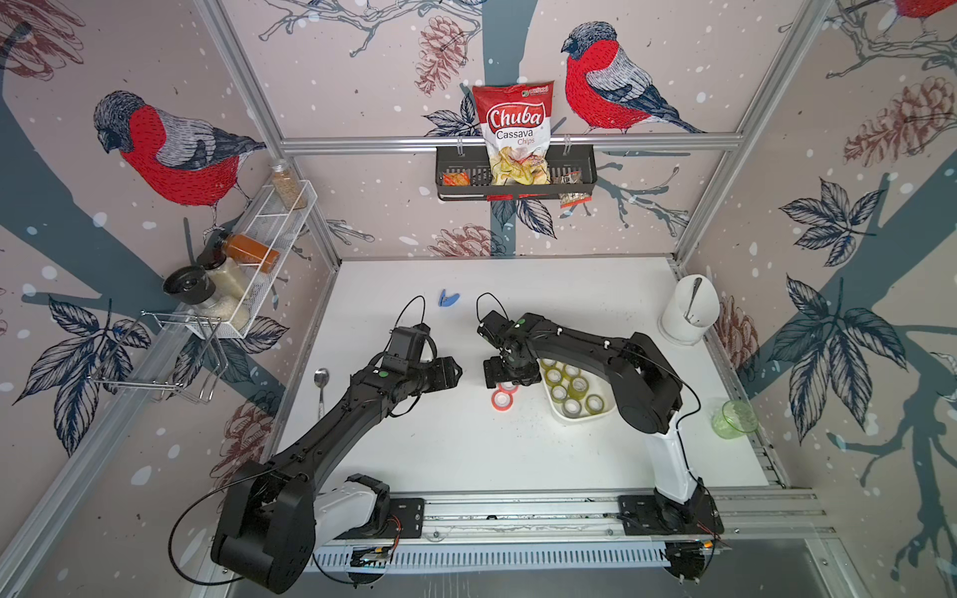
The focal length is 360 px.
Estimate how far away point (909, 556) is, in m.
0.602
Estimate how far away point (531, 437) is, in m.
0.852
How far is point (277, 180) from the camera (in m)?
0.848
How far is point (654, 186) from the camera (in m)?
1.100
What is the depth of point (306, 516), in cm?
41.3
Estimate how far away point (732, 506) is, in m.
0.761
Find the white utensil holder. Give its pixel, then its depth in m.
(694, 307), 0.968 m
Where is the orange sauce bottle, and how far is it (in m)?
(240, 248), 0.723 m
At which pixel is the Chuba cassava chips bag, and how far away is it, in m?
(515, 116), 0.815 m
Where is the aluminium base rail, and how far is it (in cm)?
(447, 517), 76.0 cm
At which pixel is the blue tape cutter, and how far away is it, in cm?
(445, 301), 109.4 cm
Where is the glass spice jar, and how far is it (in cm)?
(291, 191), 86.7 cm
